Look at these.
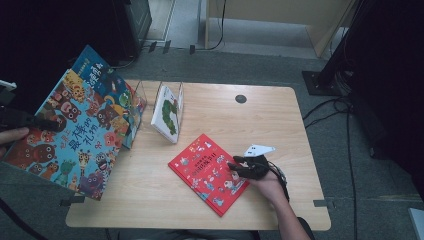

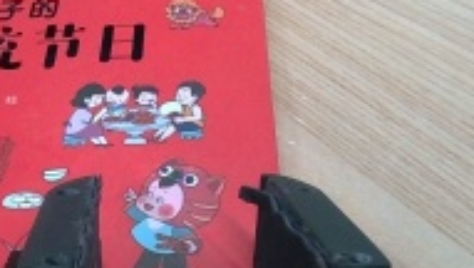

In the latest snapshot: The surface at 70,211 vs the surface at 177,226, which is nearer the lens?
The surface at 70,211.
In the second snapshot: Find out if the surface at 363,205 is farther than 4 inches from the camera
Yep.
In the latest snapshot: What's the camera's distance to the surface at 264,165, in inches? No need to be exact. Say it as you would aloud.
Five inches.
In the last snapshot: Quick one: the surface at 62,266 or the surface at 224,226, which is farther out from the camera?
The surface at 224,226.
